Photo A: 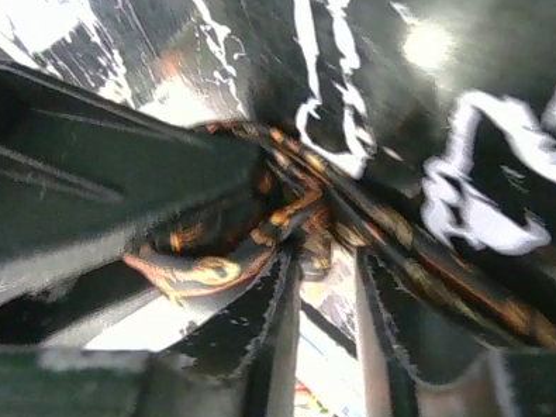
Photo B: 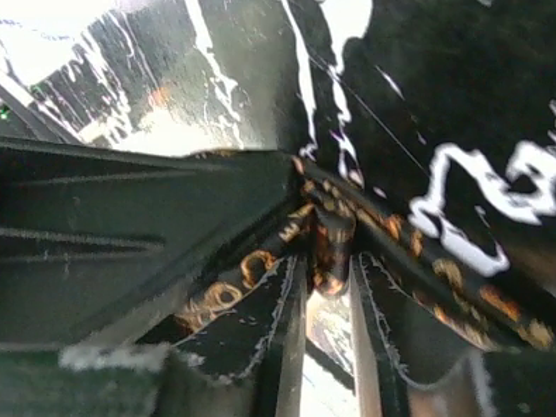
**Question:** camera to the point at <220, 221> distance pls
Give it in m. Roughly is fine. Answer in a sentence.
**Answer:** Seen from the camera, the point at <220, 221> lies at a depth of 0.13 m.

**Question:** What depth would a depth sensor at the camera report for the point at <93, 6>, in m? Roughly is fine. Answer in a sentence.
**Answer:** The range from the camera to the point at <93, 6> is 0.18 m.

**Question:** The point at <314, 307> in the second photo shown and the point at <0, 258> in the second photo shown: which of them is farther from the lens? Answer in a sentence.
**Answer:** Out of the point at <314, 307> in the second photo shown and the point at <0, 258> in the second photo shown, the one further from the camera is the point at <314, 307> in the second photo shown.

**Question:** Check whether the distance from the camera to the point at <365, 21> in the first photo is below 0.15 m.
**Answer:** Yes

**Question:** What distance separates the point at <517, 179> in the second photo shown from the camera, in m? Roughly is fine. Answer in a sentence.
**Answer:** From where the picture was taken, the point at <517, 179> in the second photo shown is about 0.08 m away.

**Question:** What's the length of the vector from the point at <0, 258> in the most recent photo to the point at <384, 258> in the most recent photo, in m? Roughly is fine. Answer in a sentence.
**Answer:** A string stretched from the point at <0, 258> in the most recent photo to the point at <384, 258> in the most recent photo would measure 0.09 m.

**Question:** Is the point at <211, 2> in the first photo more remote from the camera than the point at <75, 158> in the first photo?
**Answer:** No

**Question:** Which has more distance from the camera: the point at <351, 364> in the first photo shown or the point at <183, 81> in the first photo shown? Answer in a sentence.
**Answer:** Comparing the point at <183, 81> in the first photo shown with the point at <351, 364> in the first photo shown, the object at greater depth is the point at <351, 364> in the first photo shown.

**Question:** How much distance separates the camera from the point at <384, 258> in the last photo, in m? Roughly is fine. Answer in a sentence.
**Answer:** The camera depth at the point at <384, 258> in the last photo is 0.13 m.

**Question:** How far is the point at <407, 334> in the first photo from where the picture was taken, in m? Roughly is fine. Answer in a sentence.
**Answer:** The camera sees the point at <407, 334> in the first photo at a depth of 0.09 m.

